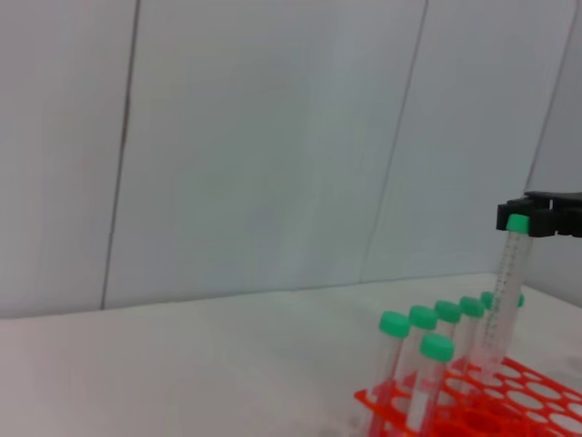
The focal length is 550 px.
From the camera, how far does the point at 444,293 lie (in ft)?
2.82

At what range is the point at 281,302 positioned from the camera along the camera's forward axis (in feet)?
2.26

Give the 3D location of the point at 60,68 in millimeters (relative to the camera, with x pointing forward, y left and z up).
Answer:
(490, 197, 133)

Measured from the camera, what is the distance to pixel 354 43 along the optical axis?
669mm

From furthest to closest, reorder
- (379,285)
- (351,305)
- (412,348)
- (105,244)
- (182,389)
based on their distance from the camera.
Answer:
(379,285)
(351,305)
(105,244)
(182,389)
(412,348)

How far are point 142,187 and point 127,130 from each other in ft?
0.20

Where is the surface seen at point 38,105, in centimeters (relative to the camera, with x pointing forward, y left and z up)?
(48.9, 21.5, 10.1)

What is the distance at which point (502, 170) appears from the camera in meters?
0.94

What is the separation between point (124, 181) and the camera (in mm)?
557

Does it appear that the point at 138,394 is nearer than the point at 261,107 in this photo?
Yes

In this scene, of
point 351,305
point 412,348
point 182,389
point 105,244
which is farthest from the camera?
point 351,305

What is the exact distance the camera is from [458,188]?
2.921ft

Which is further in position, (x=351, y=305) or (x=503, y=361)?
(x=351, y=305)

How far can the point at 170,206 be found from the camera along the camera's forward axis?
0.60m

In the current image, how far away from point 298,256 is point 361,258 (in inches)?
4.73

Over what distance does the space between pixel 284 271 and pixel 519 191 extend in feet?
1.70

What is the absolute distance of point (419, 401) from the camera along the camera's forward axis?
360 mm

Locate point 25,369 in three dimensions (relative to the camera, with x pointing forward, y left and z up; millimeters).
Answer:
(447, 207, -119)

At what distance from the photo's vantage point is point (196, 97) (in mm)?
573

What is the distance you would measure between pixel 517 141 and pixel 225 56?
0.59 m

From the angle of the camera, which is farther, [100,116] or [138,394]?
[100,116]

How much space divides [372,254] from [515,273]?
0.37m

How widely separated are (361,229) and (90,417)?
474mm
